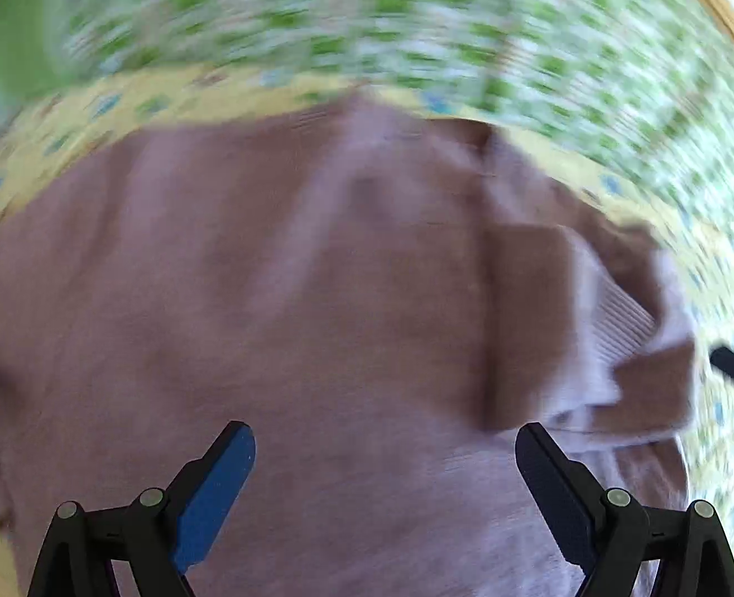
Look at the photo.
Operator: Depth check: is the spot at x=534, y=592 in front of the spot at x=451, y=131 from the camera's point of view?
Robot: yep
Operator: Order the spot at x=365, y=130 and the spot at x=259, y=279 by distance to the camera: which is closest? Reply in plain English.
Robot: Out of the spot at x=365, y=130 and the spot at x=259, y=279, closest to the camera is the spot at x=259, y=279.
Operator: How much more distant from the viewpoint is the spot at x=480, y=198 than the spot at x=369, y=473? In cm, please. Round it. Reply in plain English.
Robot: The camera's distance to the spot at x=480, y=198 is greater than its distance to the spot at x=369, y=473 by 7 cm.
